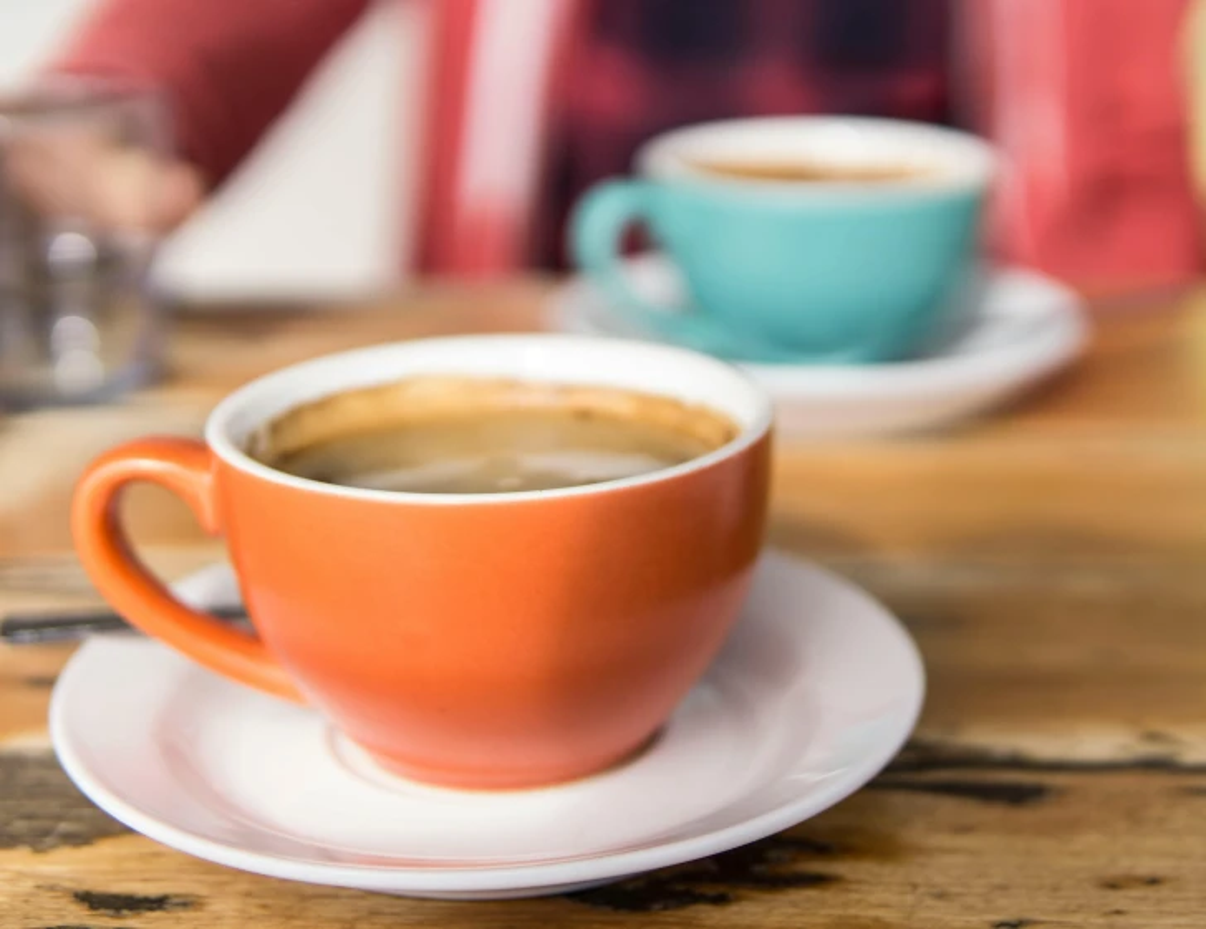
### Before I go further, how long is the white saucer at [496, 847]?
139 mm.

### In the real world which is larger: the orange cup handle at [135, 575] or the orange coffee cup at [459, 568]?
The orange coffee cup.

### What would you say the width of the orange cup handle at [135, 575] is?
24 mm.

### How long is it, the rim of orange cup at [524, 368]?
102 mm.

### Report the depth value at the rim of orange cup at [524, 368].
461 mm.

### Estimate how far from the lens the orange cup handle at [135, 575] is.
420 mm.

